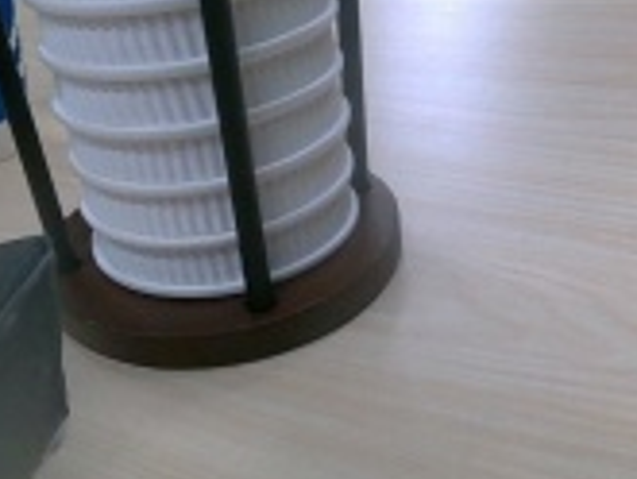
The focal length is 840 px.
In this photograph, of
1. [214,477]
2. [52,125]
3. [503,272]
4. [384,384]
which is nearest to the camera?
[214,477]

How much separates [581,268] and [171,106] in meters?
0.120

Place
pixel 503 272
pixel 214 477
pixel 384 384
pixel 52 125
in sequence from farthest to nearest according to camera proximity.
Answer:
pixel 52 125 → pixel 503 272 → pixel 384 384 → pixel 214 477

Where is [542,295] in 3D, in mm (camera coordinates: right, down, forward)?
(60, 15, 225)

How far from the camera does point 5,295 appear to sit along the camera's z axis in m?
0.083

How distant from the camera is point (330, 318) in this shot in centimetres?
21.9

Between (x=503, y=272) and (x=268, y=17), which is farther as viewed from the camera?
(x=503, y=272)

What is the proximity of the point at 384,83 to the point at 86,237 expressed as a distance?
170 mm

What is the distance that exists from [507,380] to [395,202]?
0.075 metres

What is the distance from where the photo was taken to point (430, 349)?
0.211 metres

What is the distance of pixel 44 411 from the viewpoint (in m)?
0.093

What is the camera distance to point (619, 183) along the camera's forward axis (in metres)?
0.272

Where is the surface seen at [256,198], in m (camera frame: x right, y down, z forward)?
(-0.014, -0.010, 0.197)

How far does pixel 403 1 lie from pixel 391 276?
0.284 meters

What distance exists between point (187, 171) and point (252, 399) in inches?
2.24

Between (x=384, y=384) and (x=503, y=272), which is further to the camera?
(x=503, y=272)

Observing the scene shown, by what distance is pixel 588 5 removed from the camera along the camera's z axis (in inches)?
17.20

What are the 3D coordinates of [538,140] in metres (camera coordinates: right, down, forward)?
(0.080, -0.036, 0.304)

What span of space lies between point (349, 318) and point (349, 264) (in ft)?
0.049

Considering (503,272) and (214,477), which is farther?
(503,272)

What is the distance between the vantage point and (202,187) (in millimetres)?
202

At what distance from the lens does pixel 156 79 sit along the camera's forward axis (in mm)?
188

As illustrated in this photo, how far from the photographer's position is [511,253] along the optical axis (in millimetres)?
244
